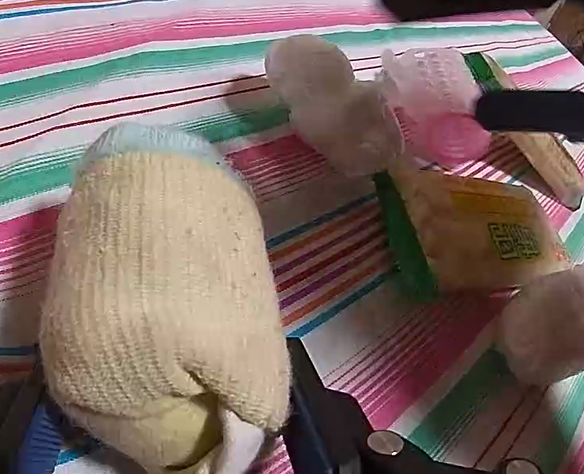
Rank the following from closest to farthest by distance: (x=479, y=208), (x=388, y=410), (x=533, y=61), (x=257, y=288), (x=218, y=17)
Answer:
(x=257, y=288) → (x=388, y=410) → (x=479, y=208) → (x=218, y=17) → (x=533, y=61)

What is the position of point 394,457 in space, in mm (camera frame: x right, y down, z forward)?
(20, 38, 79)

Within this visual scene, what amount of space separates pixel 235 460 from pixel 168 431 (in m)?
0.015

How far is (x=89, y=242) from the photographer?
92mm

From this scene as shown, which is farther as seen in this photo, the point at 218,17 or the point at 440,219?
the point at 218,17

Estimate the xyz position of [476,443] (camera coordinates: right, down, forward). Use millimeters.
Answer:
(65, 67, 145)

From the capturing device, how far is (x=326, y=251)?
0.167 m

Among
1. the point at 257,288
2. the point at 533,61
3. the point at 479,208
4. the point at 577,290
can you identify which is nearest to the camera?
the point at 257,288

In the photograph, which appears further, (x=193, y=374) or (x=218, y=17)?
(x=218, y=17)

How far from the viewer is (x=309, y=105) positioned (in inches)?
7.01

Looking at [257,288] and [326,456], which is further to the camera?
[257,288]

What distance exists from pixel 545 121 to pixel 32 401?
0.206 metres

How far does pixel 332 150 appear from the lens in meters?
0.180

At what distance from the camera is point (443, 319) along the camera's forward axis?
0.171 metres

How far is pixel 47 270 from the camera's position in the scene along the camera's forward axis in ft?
0.395

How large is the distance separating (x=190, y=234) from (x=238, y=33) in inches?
6.54

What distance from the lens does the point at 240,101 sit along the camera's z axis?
19.8 cm

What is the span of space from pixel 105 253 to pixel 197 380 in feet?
0.100

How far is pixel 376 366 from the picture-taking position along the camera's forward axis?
14.8 cm

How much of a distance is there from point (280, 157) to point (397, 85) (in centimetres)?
8.1

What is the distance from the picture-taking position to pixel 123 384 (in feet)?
0.265

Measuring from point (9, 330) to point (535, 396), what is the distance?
0.182m

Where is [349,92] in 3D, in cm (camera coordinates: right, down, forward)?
(2.3, -5.4, 18.0)
